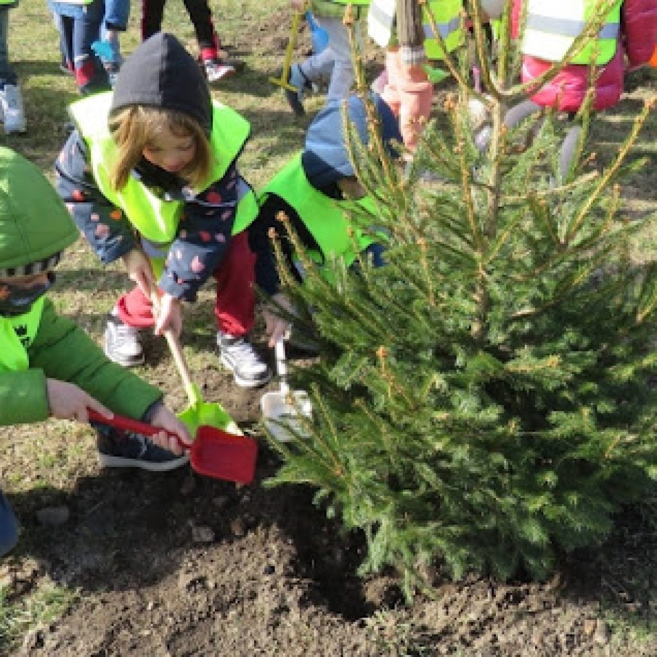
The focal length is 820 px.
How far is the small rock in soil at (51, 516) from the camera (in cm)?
262.3
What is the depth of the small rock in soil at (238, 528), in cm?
257.4
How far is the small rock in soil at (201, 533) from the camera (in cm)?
255.7
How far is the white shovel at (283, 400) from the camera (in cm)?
266.6
